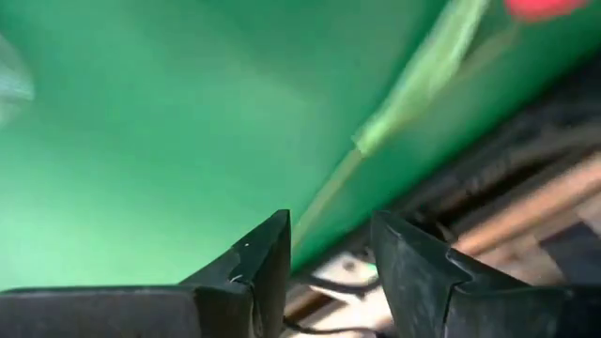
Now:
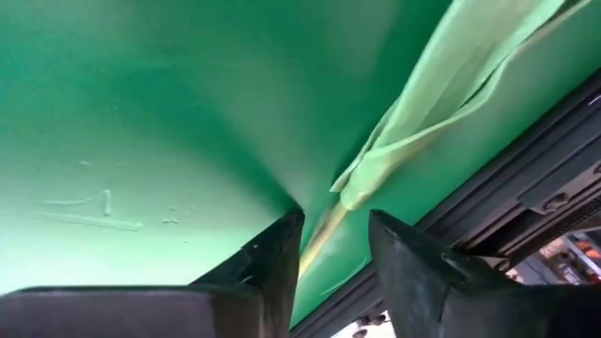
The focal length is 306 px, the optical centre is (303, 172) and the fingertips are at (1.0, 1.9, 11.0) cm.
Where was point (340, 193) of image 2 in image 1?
[356, 143]
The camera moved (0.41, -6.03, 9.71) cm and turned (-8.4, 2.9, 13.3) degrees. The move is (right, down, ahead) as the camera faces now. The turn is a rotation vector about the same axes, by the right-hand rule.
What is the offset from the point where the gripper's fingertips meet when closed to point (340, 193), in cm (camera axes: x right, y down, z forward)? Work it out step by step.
In image 1: (356, 143)
Lens distortion: small
With the camera's turn undone = (356, 143) rotated by (8.4, -2.9, -13.3) degrees = (328, 88)
Shift in y = 88 − 193 = -105 px
Pixels from centre = 88 − 172 = -84 px
Depth = (focal length × move down − pixels from centre × move ahead) / shift = (306 × (-6.03) − (-84) × 9.71) / (-105) = (-1845.18 − (-815.64)) / (-105) = -1029.54 / (-105) = 9.8 cm
Right of the camera = (x − centre x) × depth / focal length = (340 − 303) × 9.8 / 306 = 1.2 cm
Down from the camera = (y − centre y) × depth / focal length = (193 − 172) × 9.8 / 306 = 0.7 cm
Offset = (right, down, depth) − fingertips = (1.2, 0.7, 9.8) − (1.0, 1.9, 11.0) = (0.2, -1.2, -1.2) cm
Is that point where the fingertips would close? maybe
